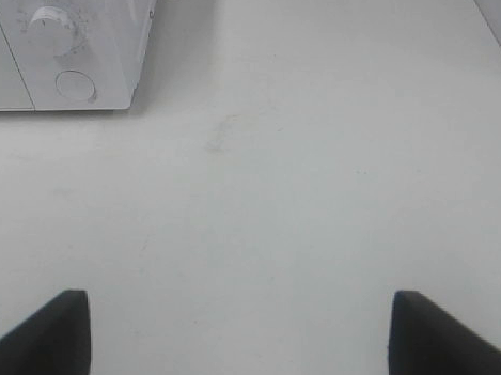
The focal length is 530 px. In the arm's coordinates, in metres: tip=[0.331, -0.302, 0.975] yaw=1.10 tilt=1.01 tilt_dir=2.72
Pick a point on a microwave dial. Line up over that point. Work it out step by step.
Microwave dial: pixel (50, 21)
Going straight down, the gripper lands: below the picture
Gap right in the picture ~ -0.158 m
Gap up in the picture ~ 0.319 m
Picture right, in the arm's axes = (cos(yaw), sin(yaw)) = (cos(1.10), sin(1.10)) = (0.454, 0.891)
Picture up, in the arm's axes = (-sin(yaw), cos(yaw)) = (-0.891, 0.454)
Move = gap right * picture right + gap up * picture up = -0.158 * (0.454, 0.891) + 0.319 * (-0.891, 0.454) = (-0.356, 0.004) m
Target = tip + move = (0.331, -0.302) + (-0.356, 0.004) = (-0.025, -0.298) m
Distance to move = sqrt((-0.356)**2 + 0.004**2) = 0.356 m
Lined up already (within 0.02 m)? 0.356 >= 0.02, so no
